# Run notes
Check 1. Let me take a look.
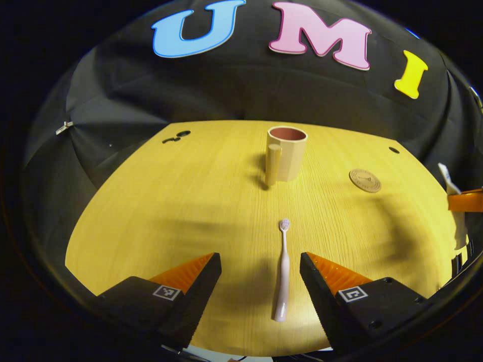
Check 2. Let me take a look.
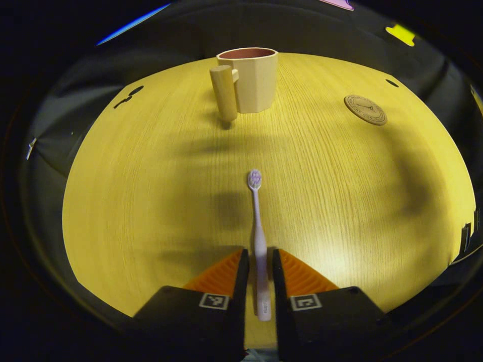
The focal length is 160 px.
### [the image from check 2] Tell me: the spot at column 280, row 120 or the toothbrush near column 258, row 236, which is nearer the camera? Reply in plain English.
The toothbrush near column 258, row 236, by the look of it.

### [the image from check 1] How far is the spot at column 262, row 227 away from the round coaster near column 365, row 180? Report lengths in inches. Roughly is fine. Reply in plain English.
My estimate is 11in.

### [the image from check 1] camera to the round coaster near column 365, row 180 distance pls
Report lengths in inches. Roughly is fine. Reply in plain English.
I'd estimate 12in.

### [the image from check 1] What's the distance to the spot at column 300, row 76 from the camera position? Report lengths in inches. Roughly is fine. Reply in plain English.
That's 16in.

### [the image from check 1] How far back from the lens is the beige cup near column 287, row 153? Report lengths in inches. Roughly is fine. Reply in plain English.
11in from the camera.

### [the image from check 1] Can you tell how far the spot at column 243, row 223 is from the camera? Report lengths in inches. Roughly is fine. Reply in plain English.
Estimated at 9in.

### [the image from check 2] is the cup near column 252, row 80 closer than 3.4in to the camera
No

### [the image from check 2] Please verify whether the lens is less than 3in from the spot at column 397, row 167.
No

